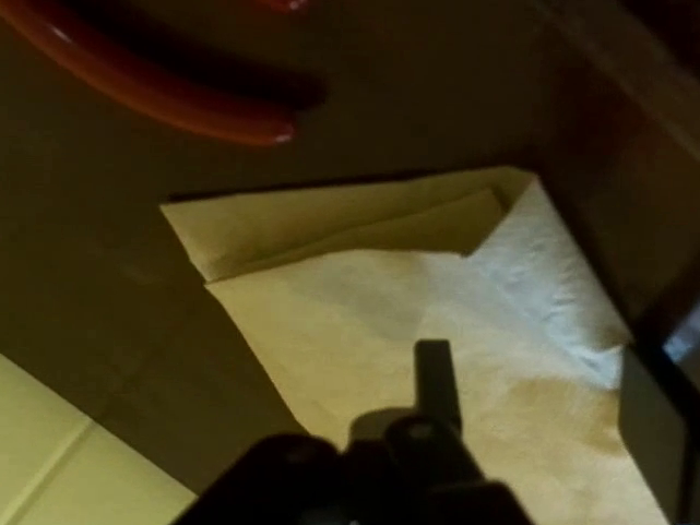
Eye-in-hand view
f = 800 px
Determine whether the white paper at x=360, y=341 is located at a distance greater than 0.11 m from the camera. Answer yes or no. yes
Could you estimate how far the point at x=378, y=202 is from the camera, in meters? I'd say 0.170 m.
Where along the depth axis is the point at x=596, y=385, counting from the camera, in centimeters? About 17.1 cm.
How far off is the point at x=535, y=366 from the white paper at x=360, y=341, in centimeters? Around 4.6 cm, point to point.
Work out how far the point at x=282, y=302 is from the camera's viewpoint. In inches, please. Maybe 8.0 in.
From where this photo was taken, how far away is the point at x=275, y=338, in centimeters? 21.8 cm or so.
